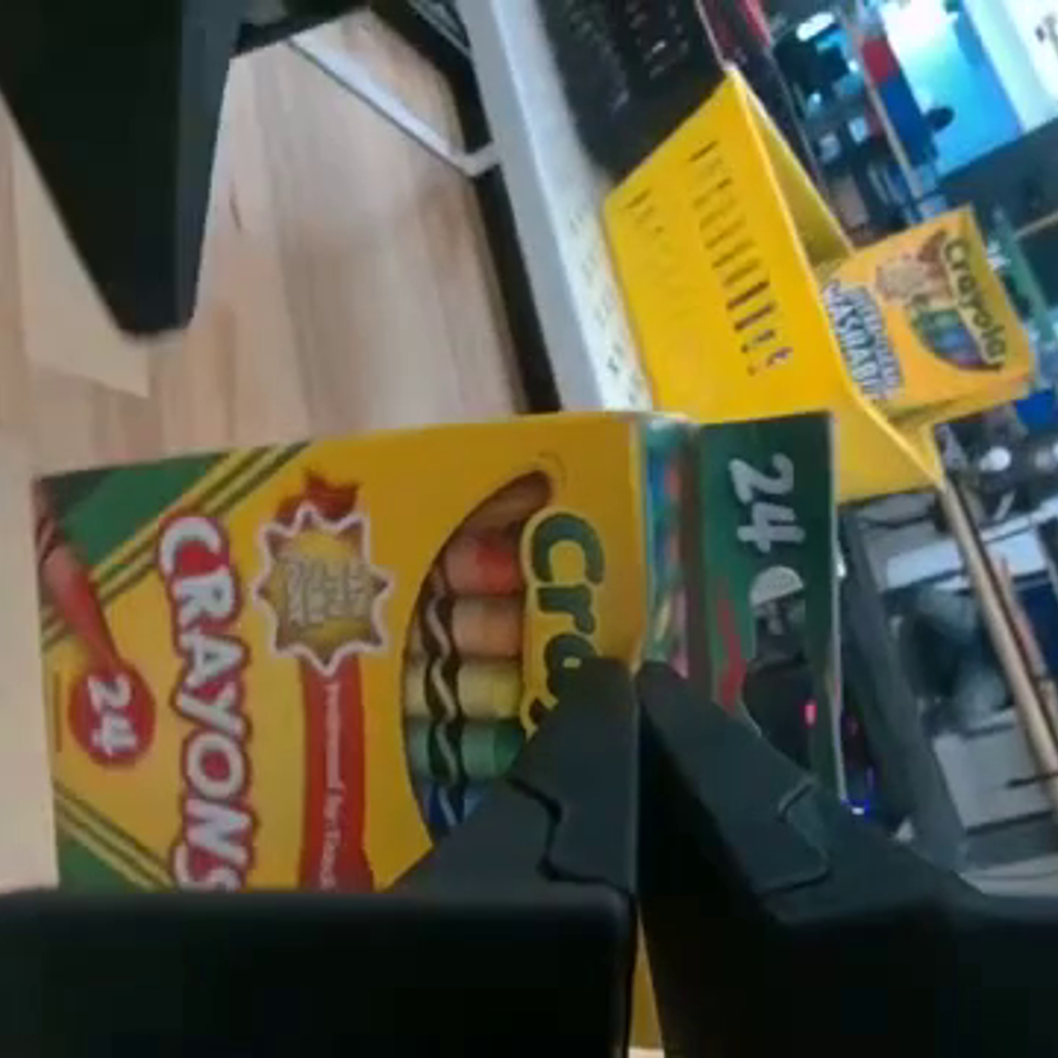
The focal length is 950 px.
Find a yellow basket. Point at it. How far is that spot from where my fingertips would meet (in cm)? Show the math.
Where the fingertips would meet: pixel (642, 696), depth ≈ 10.9 cm
Yellow basket: pixel (718, 218), depth ≈ 28.7 cm
Forward = object depth - fingertip depth = 28.7 - 10.9 = 17.8 cm
Right of the fingertips ≈ 4.0 cm
Down from the fingertips ≈ -11.4 cm
Total distance = √(forward² + right² + down²) = √(17.8² + 4.0² + (-11.4)²) = 21.5 cm
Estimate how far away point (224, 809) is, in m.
0.129
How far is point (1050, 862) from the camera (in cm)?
255.9
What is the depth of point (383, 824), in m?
0.120
